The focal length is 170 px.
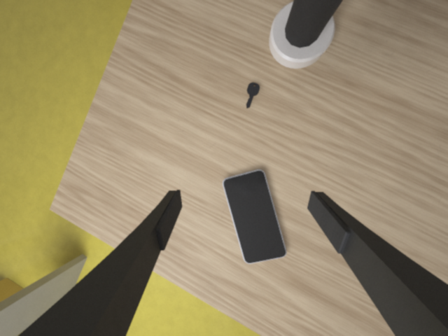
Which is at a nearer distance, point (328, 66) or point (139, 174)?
point (328, 66)

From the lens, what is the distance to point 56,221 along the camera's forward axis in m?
1.048

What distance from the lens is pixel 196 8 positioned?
0.281 metres

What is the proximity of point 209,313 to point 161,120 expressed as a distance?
1.119 metres

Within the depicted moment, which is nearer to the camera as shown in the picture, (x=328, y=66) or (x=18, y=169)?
(x=328, y=66)

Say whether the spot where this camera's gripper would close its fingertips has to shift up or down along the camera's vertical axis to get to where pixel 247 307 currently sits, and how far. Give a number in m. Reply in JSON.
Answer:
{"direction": "down", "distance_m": 0.226}

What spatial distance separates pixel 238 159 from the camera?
0.936ft

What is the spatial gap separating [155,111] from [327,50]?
0.966ft

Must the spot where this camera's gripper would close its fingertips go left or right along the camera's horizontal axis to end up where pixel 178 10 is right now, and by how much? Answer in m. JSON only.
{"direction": "left", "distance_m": 0.090}

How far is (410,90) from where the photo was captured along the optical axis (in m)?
0.249

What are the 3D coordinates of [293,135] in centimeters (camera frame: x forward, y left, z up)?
(27.2, -11.2, 5.2)

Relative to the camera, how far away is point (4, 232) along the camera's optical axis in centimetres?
110.2

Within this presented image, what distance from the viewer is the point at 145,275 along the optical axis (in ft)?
0.213

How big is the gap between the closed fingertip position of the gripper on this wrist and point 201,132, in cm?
20.9

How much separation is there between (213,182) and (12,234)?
1626mm

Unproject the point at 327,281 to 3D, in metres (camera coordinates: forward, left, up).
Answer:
(0.277, -0.170, -0.187)

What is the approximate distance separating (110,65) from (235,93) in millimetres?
234

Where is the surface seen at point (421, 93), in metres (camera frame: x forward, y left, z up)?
(0.248, -0.289, 0.109)

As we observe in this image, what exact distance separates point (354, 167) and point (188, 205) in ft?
0.913

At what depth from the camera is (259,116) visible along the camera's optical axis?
277 mm

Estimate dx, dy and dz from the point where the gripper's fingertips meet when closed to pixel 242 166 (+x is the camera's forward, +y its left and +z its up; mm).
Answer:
(180, -17, 22)

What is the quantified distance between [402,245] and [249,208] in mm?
240

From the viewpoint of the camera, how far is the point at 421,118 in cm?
24.9

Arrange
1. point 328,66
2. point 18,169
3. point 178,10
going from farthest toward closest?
1. point 18,169
2. point 178,10
3. point 328,66

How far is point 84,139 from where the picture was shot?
1.045 feet

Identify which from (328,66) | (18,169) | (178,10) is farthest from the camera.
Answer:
(18,169)
